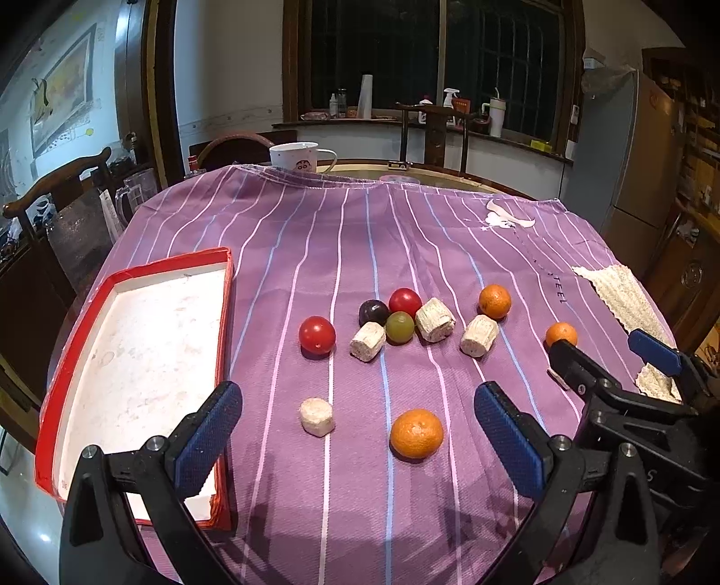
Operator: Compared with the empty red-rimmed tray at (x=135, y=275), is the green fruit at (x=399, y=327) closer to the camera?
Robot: Yes.
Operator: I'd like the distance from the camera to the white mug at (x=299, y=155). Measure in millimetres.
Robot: 478mm.
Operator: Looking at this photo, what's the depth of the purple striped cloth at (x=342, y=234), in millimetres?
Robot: 387mm.
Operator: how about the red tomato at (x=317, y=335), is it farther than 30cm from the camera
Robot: No.
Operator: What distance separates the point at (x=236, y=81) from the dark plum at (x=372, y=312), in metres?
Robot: 1.844m.
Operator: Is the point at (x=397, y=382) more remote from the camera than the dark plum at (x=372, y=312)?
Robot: No.
